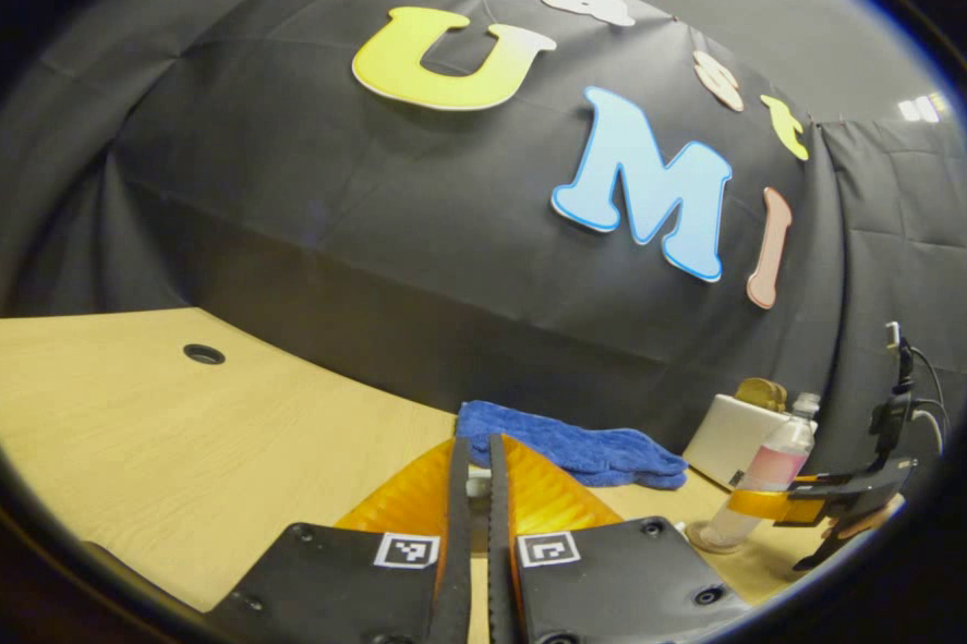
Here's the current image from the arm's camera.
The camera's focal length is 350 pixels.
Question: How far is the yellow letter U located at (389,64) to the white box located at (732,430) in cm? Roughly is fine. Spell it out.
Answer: Ninety-two centimetres.

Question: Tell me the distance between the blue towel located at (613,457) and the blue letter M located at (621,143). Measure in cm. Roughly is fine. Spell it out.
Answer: Fifty-eight centimetres.

